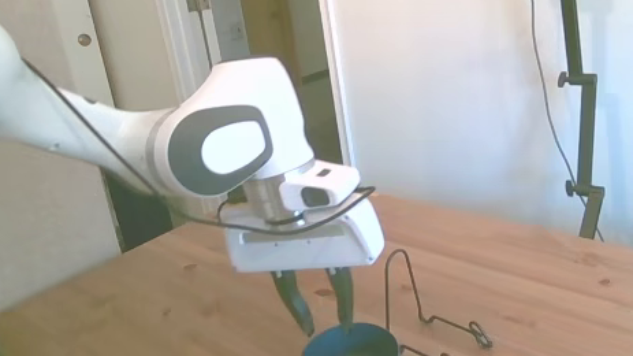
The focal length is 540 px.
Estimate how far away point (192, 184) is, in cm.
50.7
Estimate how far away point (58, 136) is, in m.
0.522
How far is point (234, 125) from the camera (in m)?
0.525
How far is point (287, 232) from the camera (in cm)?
62.7
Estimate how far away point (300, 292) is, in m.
0.666
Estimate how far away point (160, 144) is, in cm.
51.1
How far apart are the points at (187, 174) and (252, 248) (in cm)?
18.4
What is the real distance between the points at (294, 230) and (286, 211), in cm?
4.4
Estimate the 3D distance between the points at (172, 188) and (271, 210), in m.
0.113
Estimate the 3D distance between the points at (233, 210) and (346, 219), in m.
0.165
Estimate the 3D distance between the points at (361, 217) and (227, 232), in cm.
18.3
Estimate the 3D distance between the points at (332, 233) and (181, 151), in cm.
19.6
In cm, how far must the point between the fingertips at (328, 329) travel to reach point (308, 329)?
2.6
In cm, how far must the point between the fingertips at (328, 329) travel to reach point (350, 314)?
4.1
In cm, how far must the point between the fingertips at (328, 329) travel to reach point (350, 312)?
4.2
